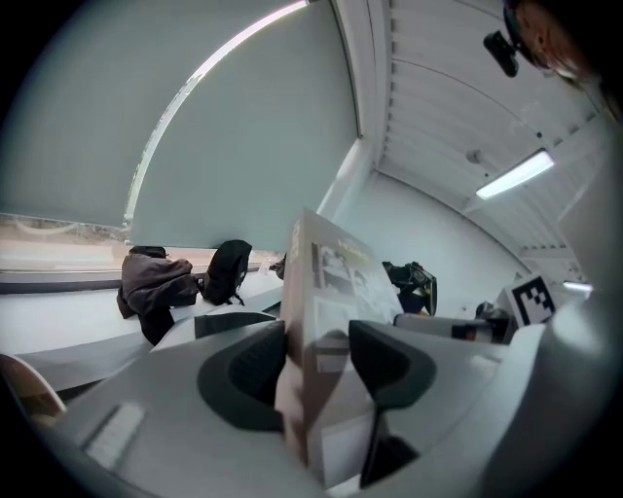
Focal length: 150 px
I'd like the distance from the camera to point column 326, row 157. No need to be exact.

roughly 1.4m

Point column 440, row 312: less than 6m from camera? Reply YES or NO.

YES

how far is point column 249, row 217 from point column 346, row 222 in real life
No need to be exact.

roughly 2.1m

what is distance of point column 327, row 127 to the camera
No need to be exact.

roughly 1.1m

Which is nearest the camera out of point column 249, row 217 and point column 429, row 180?

point column 249, row 217

What's the distance to point column 437, row 233 from the camera position? No need to be exact.

roughly 2.3m

In this picture, how far from the camera is point column 346, row 222? No need to be exact.

roughly 2.7m

